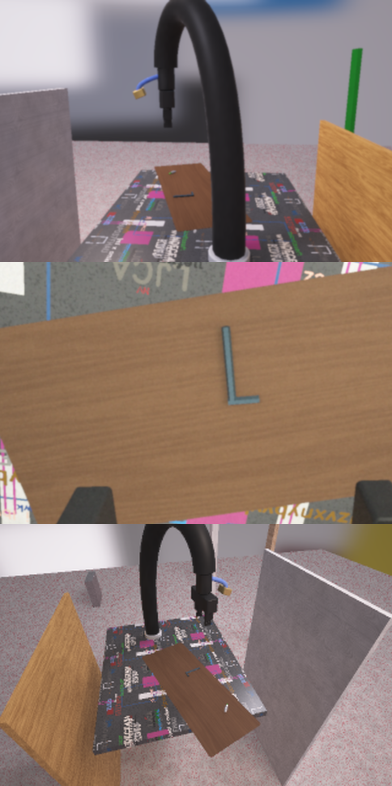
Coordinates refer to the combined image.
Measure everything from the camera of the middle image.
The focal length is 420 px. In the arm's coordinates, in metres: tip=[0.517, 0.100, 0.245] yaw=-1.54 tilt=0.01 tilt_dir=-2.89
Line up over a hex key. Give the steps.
Hex key: pixel (231, 371)
Going straight down, the gripper lands at: (230, 309)
Offset right in the picture ≈ 0.000 m
Offset up in the picture ≈ -0.050 m
Picture right, in the arm's axes = (cos(yaw), sin(yaw)) = (cos(-1.54), sin(-1.54)) = (0.031, -1.000)
Picture up, in the arm's axes = (-sin(yaw), cos(yaw)) = (1.000, 0.031)
Move = offset right × picture right + offset up × picture up = 0.000 × (0.031, -1.000) + (-0.050) × (1.000, 0.031) = (-0.050, -0.002) m
New position = tip + move = (0.517, 0.100) + (-0.050, -0.002) = (0.467, 0.098) m
Distance to move = √((-0.050)² + (-0.002)²) = 0.050 m
Lined up before moving (within 0.02 m)? 0.050 ≥ 0.02, so no
